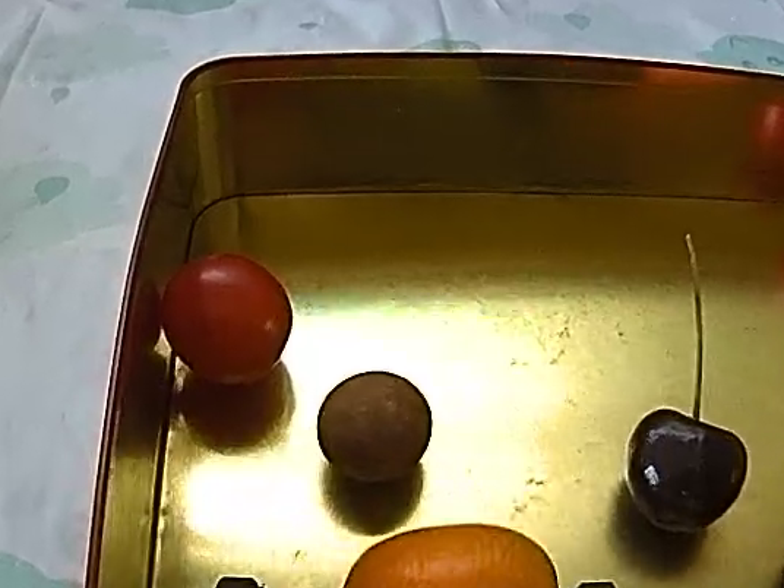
Q1. If the picture stays fixed, which way must the frame move to put the red tomato located at (224,307) in the centre, left or right?
A1. left

Q2. If a cloth were dragged sideways across the view toward the left, which would be the final one it met, the red tomato located at (224,307) or the dark cherry located at (686,473)?
A2. the red tomato

Q3. Is the dark cherry located at (686,473)'s pixel column index in the image lower than the small brown fruit located at (370,419)'s?
A3. no

